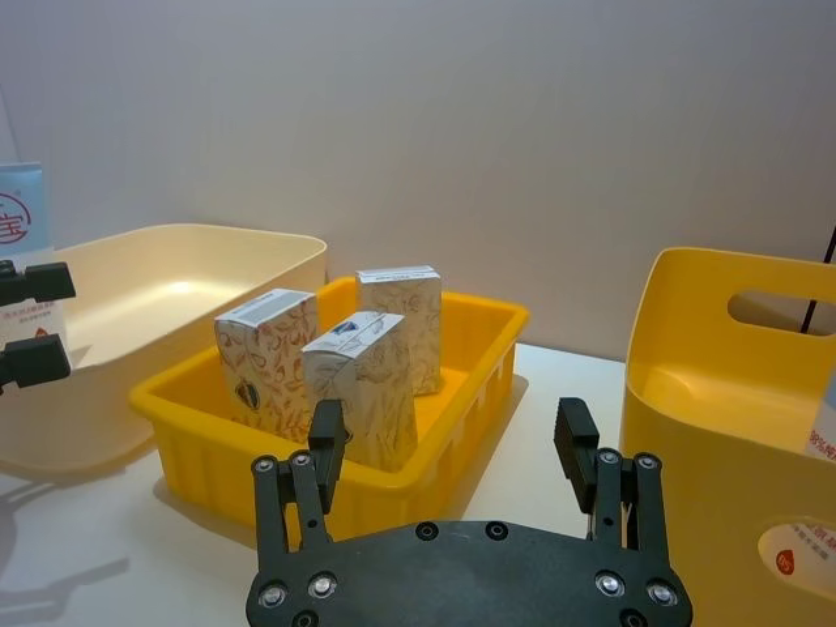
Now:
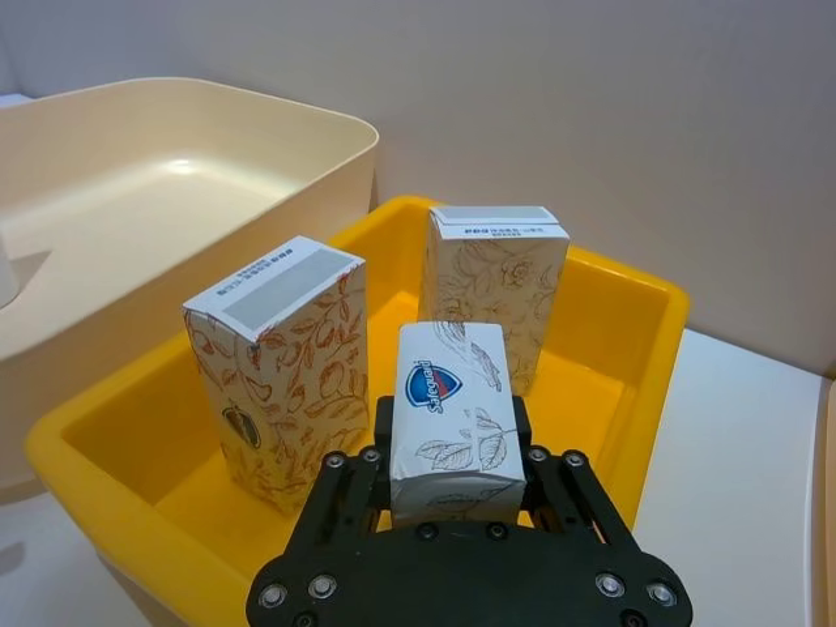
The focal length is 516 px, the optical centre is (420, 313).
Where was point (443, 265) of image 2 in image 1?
[365, 301]
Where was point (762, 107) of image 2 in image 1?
[558, 197]
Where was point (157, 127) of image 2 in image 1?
[162, 259]
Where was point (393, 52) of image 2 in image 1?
[332, 191]
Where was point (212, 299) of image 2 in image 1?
[230, 315]
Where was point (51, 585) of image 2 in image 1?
[128, 512]
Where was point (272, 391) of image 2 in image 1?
[266, 362]
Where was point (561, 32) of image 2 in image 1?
[434, 167]
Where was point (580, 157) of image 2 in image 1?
[462, 242]
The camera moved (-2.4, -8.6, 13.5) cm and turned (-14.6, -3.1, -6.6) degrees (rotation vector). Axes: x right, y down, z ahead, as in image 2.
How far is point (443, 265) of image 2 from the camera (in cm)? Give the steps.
Same point in image 1: (365, 301)
Lens distortion: small
Corrected for the turn = (365, 301) rotated by (14.6, 3.1, 6.6) degrees = (401, 161)
Parallax in y = 161 - 265 = -104 px
Pixels from centre = 161 - 313 = -152 px
Depth = (focal length × move down - pixels from centre × move ahead) / parallax = (516 × (-8.6) - (-152) × 13.5) / (-104) = (-4437.6 - (-2052)) / (-104) = -2385.6 / (-104) = 22.9 cm
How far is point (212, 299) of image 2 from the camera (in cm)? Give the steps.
Same point in image 1: (230, 315)
Lens distortion: small
Corrected for the turn = (230, 315) rotated by (14.6, 3.1, 6.6) degrees = (263, 161)
Parallax in y = 161 - 299 = -138 px
Pixels from centre = 161 - 313 = -152 px
Depth = (focal length × move down - pixels from centre × move ahead) / parallax = (516 × (-8.6) - (-152) × 13.5) / (-138) = (-4437.6 - (-2052)) / (-138) = -2385.6 / (-138) = 17.3 cm
